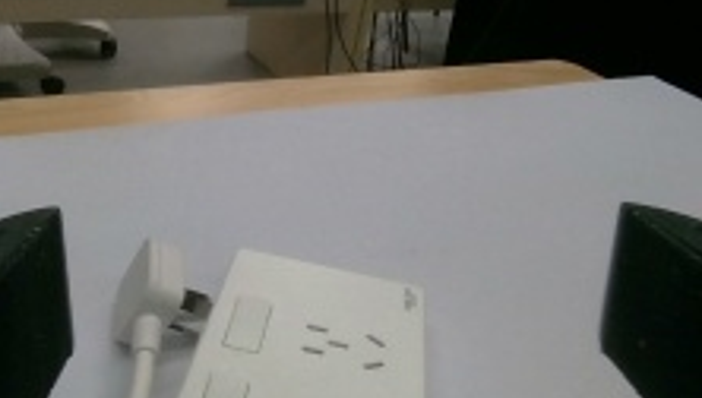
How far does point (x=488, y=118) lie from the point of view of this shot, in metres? 0.558 m.
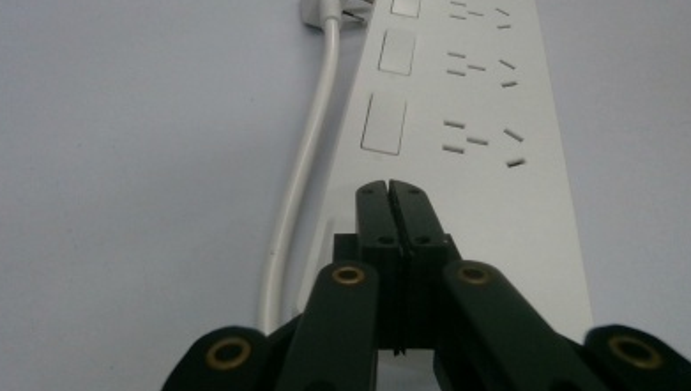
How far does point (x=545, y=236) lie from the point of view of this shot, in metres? 0.123 m.
